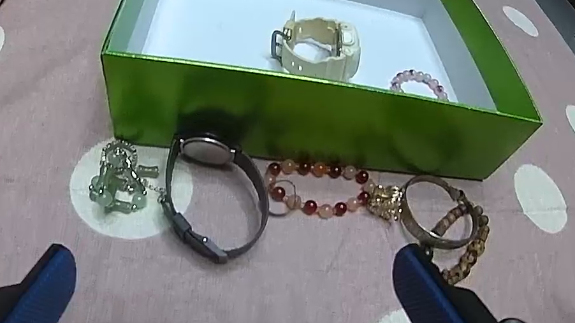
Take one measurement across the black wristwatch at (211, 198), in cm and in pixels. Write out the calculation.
Physical size ≈ 6.1 cm
Opposite edges: (187, 244), (238, 148)
Size in pixels = √((238 - 187)² + (244 - 148)²) = 109 px
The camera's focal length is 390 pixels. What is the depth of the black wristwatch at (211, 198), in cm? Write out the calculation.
Depth = focal length × physical size / size in pixels = 390 × 6.1 / 109 = 21.8 cm
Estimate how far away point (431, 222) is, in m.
0.233
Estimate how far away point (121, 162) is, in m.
0.216
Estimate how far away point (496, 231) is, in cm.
23.4
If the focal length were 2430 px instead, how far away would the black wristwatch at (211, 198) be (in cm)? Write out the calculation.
Depth = focal length × physical size / size in pixels = 2430 × 6.1 / 109 = 136.0 cm
